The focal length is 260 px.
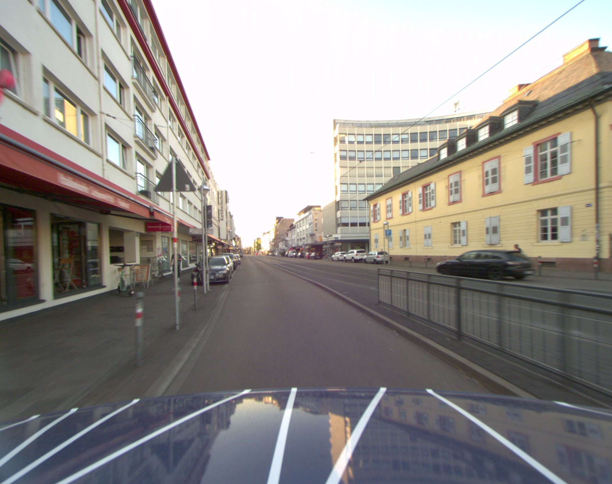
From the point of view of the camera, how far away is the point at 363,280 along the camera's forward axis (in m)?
13.7

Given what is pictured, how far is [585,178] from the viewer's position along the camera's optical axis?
14.8 m

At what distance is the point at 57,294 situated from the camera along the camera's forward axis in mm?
8198

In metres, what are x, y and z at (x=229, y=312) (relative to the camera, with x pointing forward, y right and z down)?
(7.47, -2.24, 2.06)

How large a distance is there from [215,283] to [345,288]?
6273 mm

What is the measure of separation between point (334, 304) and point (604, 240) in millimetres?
15478

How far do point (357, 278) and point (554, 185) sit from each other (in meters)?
12.9

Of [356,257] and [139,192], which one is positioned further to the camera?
[356,257]

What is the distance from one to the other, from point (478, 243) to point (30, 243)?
25.2m

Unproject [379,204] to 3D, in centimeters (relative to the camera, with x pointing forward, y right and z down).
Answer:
(3617, 969, -492)

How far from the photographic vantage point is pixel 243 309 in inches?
305

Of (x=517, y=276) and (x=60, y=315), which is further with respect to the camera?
(x=517, y=276)

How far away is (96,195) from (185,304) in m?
4.76

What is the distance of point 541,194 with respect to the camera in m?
16.8

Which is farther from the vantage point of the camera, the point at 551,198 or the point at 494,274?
the point at 551,198

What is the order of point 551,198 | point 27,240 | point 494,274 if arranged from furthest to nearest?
point 551,198
point 494,274
point 27,240

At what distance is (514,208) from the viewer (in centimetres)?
1841

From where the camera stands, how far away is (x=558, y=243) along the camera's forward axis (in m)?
15.9

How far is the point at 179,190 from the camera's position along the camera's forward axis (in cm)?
517

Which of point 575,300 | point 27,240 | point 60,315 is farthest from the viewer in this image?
point 575,300

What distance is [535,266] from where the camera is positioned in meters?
11.0

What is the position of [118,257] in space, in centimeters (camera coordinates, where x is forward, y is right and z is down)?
(1474, -1093, 90)

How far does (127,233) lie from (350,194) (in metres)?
44.1
